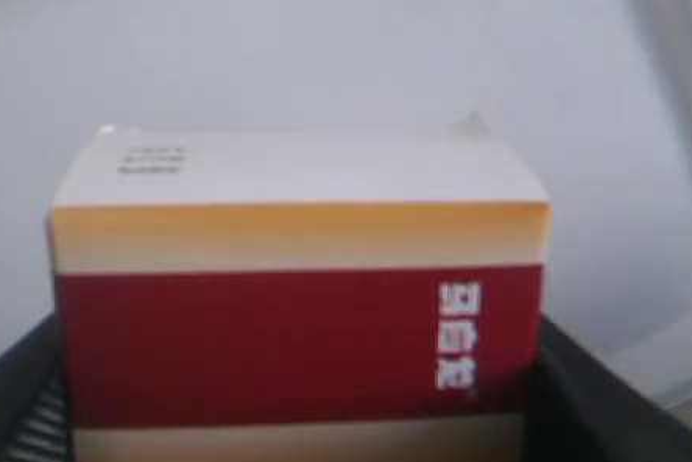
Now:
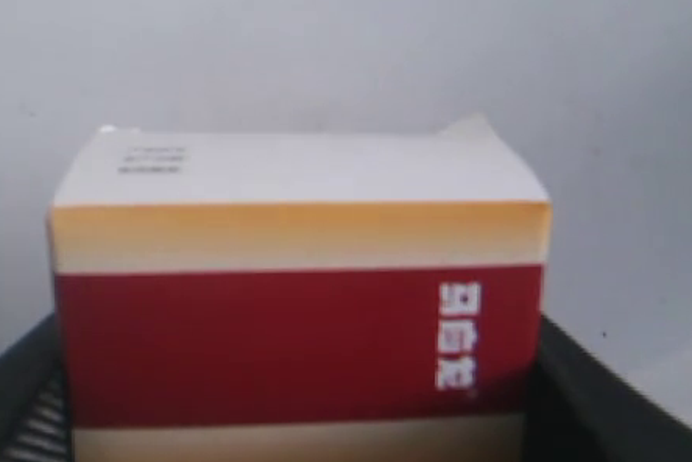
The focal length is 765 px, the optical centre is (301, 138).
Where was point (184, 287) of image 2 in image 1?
moved
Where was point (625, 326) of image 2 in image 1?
hidden
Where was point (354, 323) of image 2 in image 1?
moved
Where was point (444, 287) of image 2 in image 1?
moved
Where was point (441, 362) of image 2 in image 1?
moved
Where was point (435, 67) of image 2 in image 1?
[373, 123]
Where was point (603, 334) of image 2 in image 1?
hidden
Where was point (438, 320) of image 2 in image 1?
moved
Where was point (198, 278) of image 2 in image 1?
moved
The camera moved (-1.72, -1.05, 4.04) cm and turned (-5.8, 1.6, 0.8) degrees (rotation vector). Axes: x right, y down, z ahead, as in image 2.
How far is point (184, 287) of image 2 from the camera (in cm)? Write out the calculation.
Match in image 1: it moved, so can't triangulate
Depth ≈ 8.8 cm
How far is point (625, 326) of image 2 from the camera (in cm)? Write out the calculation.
Match in image 1: hidden, so can't triangulate
Depth ≈ 19.7 cm
